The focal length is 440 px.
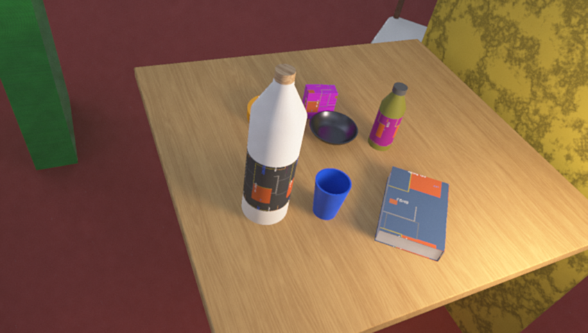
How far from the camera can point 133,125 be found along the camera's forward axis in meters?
2.020

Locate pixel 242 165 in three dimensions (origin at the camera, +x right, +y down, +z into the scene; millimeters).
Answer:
(-107, -2, 920)

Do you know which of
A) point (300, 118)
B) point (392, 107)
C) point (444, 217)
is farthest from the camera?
point (392, 107)

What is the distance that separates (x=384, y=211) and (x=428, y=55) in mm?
702

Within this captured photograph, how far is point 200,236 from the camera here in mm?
785

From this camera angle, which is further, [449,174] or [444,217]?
[449,174]

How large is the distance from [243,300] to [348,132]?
47.8 centimetres

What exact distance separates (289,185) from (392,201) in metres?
0.222

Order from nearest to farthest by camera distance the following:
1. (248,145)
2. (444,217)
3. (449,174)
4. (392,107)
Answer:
(248,145) → (444,217) → (392,107) → (449,174)

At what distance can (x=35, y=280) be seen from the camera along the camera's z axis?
1452 mm

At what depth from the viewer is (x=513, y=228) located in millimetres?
907

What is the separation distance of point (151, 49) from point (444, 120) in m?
1.851

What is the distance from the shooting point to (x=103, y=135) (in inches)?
76.80

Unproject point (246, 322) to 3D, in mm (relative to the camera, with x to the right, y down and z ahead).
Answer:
(-74, 242, 689)

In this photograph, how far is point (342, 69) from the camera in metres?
1.229

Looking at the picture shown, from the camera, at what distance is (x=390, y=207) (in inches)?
33.52

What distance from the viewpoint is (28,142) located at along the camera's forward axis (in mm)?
1659

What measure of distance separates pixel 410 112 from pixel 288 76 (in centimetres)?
59.5

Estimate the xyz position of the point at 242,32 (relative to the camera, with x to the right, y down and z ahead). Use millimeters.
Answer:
(-318, -826, 2729)

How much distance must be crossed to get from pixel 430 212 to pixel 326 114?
0.340 m

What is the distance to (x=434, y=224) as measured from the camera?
83.8cm

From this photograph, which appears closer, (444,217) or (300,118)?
(300,118)
